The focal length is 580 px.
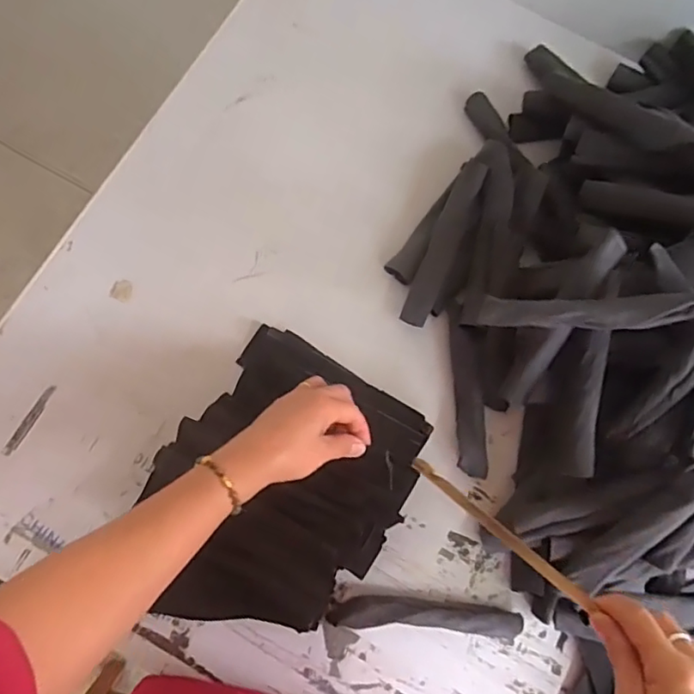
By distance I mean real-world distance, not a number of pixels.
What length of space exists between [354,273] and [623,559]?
38.2 centimetres

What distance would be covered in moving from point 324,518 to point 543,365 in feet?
0.829

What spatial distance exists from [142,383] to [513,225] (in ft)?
1.400

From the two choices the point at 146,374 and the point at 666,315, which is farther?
the point at 146,374

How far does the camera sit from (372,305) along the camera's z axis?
2.100ft

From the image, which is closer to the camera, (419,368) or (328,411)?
(328,411)

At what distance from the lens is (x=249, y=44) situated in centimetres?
69.4

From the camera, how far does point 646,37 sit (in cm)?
67.9

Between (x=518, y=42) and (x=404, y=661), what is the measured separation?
0.714 meters

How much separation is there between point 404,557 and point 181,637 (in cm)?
23.0

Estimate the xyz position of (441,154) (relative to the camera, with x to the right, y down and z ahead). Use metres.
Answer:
(0.110, -0.225, 0.675)

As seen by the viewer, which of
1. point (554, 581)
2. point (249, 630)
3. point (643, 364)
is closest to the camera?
point (554, 581)

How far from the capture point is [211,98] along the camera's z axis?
26.88 inches

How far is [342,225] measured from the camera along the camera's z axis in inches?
26.00

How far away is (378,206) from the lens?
26.25 inches

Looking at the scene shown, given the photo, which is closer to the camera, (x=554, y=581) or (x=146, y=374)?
(x=554, y=581)

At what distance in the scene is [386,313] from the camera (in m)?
0.638

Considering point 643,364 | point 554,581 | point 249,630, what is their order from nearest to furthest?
point 554,581, point 643,364, point 249,630

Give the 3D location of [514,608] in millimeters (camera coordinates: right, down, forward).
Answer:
(169, 264, 583)

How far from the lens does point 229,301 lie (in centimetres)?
63.6

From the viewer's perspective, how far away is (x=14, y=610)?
34.2 centimetres

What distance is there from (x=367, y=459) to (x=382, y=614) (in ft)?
0.476

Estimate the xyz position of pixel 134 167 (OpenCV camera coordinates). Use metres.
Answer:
(-0.243, -0.205, 0.662)
